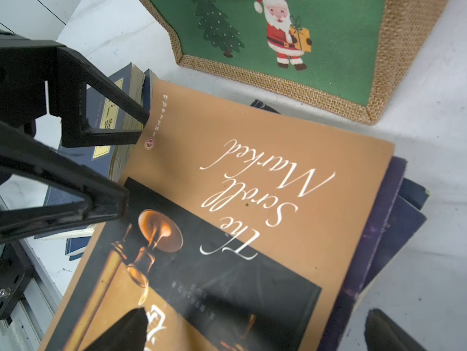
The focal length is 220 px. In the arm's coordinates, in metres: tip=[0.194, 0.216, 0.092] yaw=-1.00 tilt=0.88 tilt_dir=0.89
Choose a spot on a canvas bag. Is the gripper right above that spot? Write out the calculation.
Canvas bag: pixel (325, 49)
Going straight down, the gripper lands at: (257, 320)
Error right in the image ≈ 0.042 m
Error up in the image ≈ 0.163 m
Image right, in the arm's axes = (cos(yaw), sin(yaw)) = (cos(-1.00), sin(-1.00)) = (0.540, -0.841)
Image up, in the arm's axes = (-sin(yaw), cos(yaw)) = (0.841, 0.540)
Move = error right * image right + error up * image up = 0.042 * (0.540, -0.841) + 0.163 * (0.841, 0.540) = (0.160, 0.053) m
Target = tip + move = (0.194, 0.216) + (0.160, 0.053) = (0.354, 0.269) m
Distance to move = sqrt(0.160^2 + 0.053^2) = 0.169 m
Lined up (within 0.02 m)? 0.169 >= 0.02, so no
